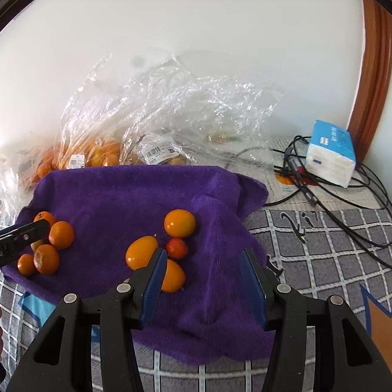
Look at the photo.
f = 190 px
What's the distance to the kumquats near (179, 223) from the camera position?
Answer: 7.6 inches
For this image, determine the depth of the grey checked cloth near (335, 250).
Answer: 7.0 inches
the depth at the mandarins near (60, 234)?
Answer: 7.5 inches
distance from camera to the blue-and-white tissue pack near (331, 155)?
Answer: 9.1 inches
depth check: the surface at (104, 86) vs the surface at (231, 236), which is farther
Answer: The surface at (104, 86)
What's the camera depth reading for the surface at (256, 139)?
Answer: 11.7 inches
